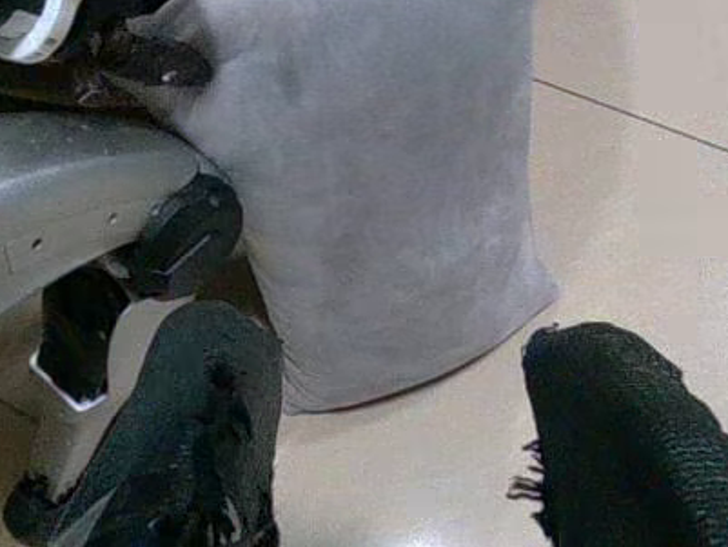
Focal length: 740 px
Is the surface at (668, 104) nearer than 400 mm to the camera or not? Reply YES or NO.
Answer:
NO
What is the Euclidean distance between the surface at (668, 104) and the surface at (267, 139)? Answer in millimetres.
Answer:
About 496 mm
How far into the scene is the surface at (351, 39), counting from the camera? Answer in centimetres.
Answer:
About 39.4 cm
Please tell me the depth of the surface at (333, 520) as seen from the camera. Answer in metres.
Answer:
About 0.592 m
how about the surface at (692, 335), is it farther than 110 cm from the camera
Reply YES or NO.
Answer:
NO
